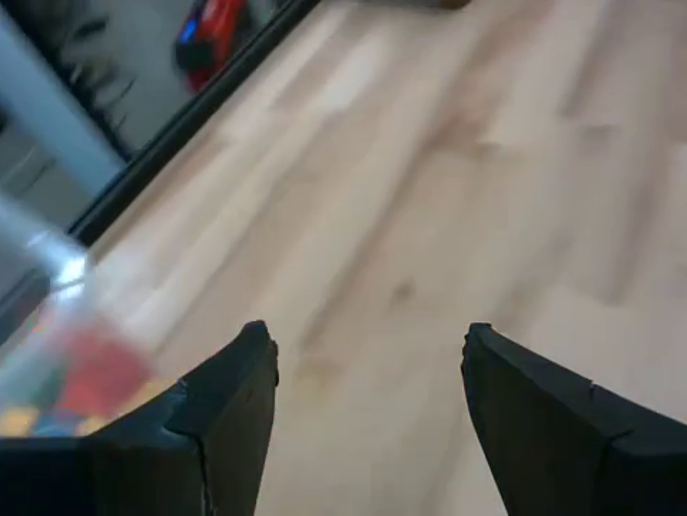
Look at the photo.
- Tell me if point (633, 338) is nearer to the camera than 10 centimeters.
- no
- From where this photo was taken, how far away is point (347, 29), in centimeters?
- 52.2 centimeters.
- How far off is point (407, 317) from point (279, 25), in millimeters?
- It's about 397 millimeters.
